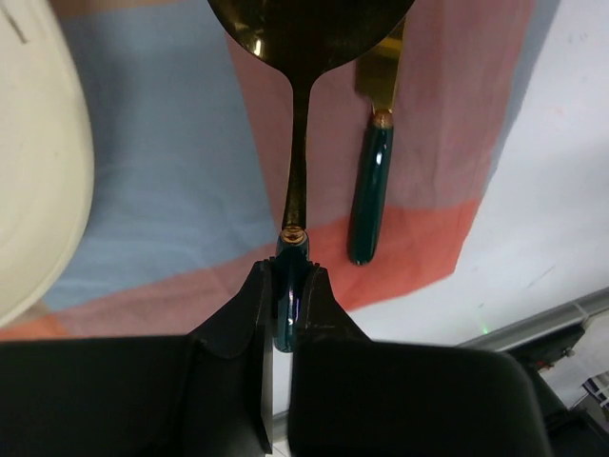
(1) Which is farther away in this picture, the point at (49, 308) or the point at (472, 57)?
Solution: point at (49, 308)
(2) How far off is the point at (13, 269) from whoever took this picture (centimetres)? Roughly is fine.
Solution: 13
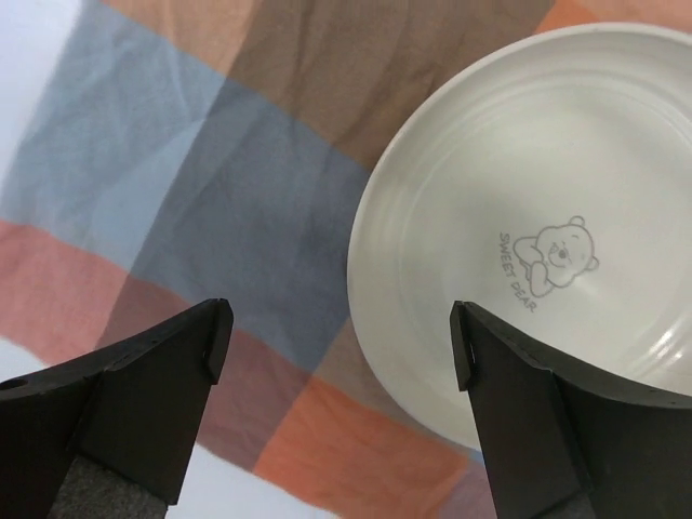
(3) Which is farther away in this picture, the point at (585, 378) or the point at (39, 69)?
Solution: point at (39, 69)
(4) How far off is the point at (148, 489) from whoever took this picture (centimetres)? Roughly is fine.
Solution: 10
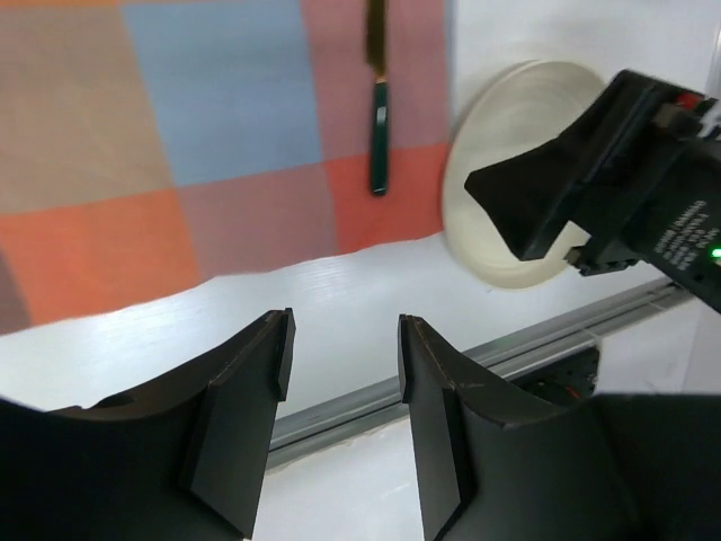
(5) Which is farther away in this picture, the point at (375, 393) or the point at (447, 174)?
Solution: point at (375, 393)
(6) How far off is the point at (592, 302) from whoever took this picture (centimetres)? Roughly is fine.
Solution: 51
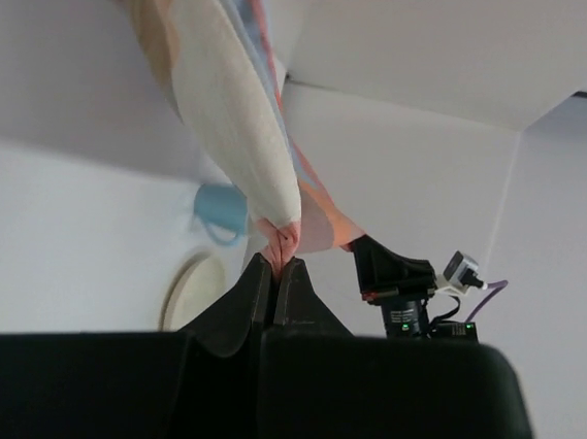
(7) Which is farther away in this picture, the point at (483, 31) or the point at (280, 283)?
Solution: point at (483, 31)
(8) How far off is the point at (116, 101) from whoever took this picture (centimetres)? Roughly is fine.
Solution: 44
